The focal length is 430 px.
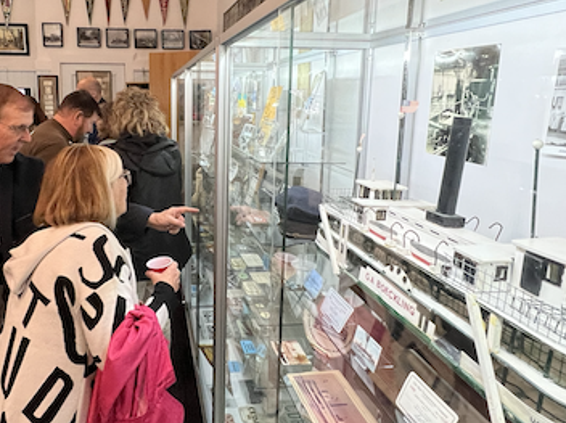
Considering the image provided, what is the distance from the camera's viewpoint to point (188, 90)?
350 cm

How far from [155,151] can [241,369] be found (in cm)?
132

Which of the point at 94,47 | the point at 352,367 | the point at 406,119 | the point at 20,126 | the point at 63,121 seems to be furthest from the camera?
the point at 94,47

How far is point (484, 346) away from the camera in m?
0.70

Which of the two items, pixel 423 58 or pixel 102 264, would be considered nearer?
pixel 423 58

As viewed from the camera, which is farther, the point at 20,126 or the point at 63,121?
the point at 63,121

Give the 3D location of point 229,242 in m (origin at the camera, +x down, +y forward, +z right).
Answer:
(0.12, 1.88, -0.25)

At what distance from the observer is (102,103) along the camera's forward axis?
5.44 metres

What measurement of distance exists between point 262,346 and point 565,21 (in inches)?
62.7

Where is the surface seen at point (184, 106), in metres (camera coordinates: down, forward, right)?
(-1.00, 3.89, -0.95)

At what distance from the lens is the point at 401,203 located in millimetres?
959

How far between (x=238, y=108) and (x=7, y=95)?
1.04 meters

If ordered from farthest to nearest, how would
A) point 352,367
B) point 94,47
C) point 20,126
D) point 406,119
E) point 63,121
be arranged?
1. point 94,47
2. point 63,121
3. point 20,126
4. point 352,367
5. point 406,119

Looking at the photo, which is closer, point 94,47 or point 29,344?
point 29,344

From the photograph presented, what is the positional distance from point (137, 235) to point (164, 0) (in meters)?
4.91

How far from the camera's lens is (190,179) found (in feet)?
13.2

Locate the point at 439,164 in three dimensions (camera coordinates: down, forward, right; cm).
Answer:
(-9, 88, 28)

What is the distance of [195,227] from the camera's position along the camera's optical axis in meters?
3.58

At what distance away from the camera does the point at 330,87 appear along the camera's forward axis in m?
1.33

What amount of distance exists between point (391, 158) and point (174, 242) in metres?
1.63

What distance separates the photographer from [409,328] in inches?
36.4

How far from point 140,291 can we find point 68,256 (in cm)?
172

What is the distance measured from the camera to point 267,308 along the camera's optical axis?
6.22ft
